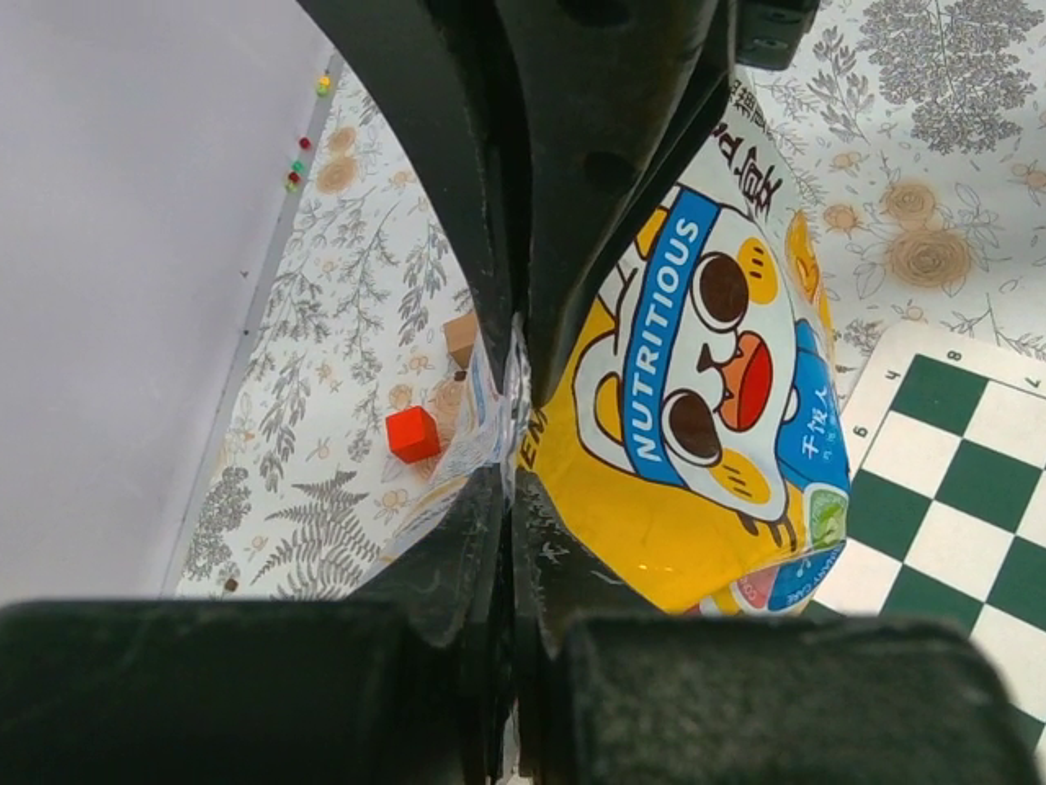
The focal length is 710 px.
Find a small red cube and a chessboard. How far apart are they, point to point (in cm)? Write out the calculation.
Small red cube: pixel (414, 442), depth ~ 43.7 cm
Chessboard: pixel (1025, 524), depth ~ 33.5 cm
Gap across the image ~ 31.0 cm
Depth gap = 43.7 - 33.5 = 10.2 cm
Distance = sqrt(gap across the image**2 + depth gap**2) = sqrt(31.0**2 + 10.2**2) = 32.6 cm
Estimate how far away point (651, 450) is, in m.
0.19
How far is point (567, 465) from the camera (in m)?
0.18
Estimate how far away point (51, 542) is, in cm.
42.0
